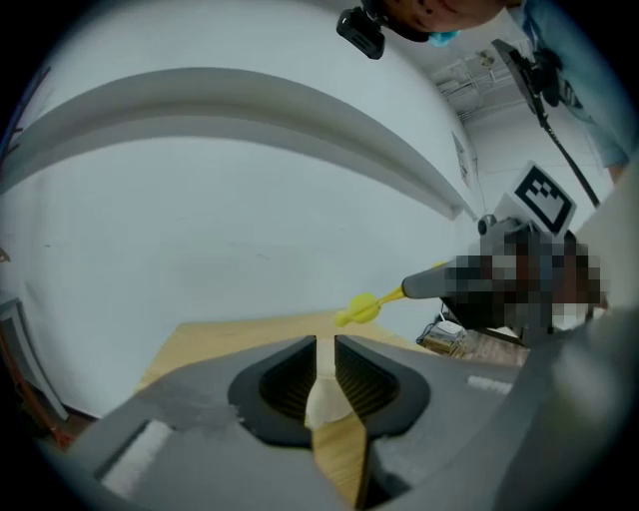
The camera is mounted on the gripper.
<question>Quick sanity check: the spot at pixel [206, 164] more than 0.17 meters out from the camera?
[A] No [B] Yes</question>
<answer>B</answer>
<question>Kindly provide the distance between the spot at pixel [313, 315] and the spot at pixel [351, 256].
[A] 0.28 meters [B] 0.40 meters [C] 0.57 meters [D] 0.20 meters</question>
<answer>A</answer>
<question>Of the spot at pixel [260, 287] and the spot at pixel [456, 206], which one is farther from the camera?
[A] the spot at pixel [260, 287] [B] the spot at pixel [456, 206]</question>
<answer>B</answer>
